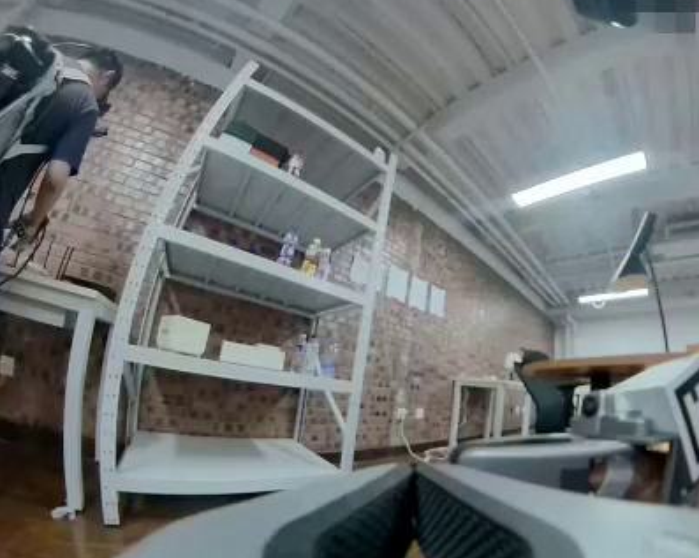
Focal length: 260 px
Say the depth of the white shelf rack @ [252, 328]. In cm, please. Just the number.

150.2

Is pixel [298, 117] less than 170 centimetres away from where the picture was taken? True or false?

true

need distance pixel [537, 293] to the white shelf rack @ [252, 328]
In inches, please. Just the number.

176.2

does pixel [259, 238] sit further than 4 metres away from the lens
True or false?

false

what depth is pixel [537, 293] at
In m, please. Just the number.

3.900

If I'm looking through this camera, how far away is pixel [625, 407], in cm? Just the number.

10.1

